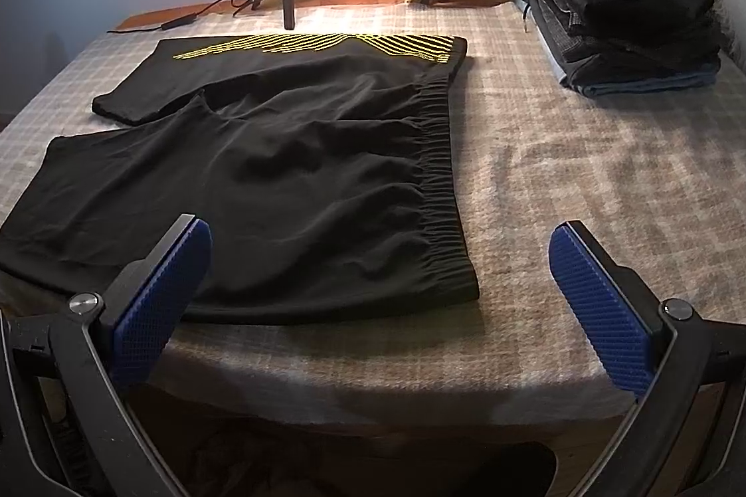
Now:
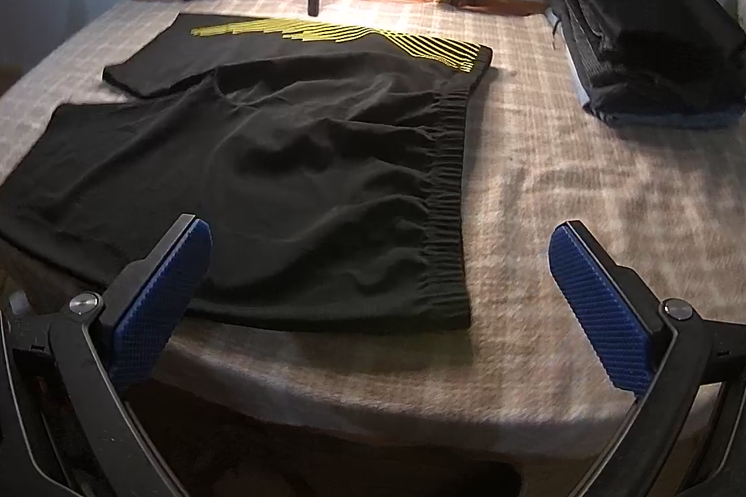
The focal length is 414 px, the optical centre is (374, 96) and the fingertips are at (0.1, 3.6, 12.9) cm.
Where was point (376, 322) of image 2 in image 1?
[385, 304]
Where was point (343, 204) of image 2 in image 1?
[339, 199]
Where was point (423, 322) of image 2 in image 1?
[431, 298]
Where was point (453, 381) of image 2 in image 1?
[469, 352]
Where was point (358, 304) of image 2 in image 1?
[365, 290]
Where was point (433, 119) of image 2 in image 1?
[417, 109]
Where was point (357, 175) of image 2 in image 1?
[349, 170]
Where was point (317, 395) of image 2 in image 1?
[339, 382]
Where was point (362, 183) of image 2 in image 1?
[355, 177]
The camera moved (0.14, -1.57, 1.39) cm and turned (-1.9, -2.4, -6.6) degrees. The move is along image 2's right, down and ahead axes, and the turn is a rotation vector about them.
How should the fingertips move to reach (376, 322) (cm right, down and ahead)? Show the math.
Same point in image 1: (385, 304)
Lens distortion: too large to triangulate
Depth by eye ≈ 23.0 cm
Right of the camera ≈ 0.2 cm
Down from the camera ≈ 14.1 cm
Offset = (right, down, depth) - fingertips = (0.2, 14.1, 23.0) - (0.1, 3.6, 12.9) = (0.1, 10.5, 10.1) cm
If I closed now, would that point be between the fingertips? no
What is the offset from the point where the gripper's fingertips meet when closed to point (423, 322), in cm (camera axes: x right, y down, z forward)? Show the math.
Same point in image 1: (431, 298)
Lens distortion: too large to triangulate
Depth by eye ≈ 22.8 cm
Right of the camera ≈ 3.0 cm
Down from the camera ≈ 14.0 cm
Offset = (right, down, depth) - fingertips = (3.0, 14.0, 22.8) - (0.1, 3.6, 12.9) = (2.9, 10.4, 9.9) cm
If I closed now, would that point be between the fingertips? no
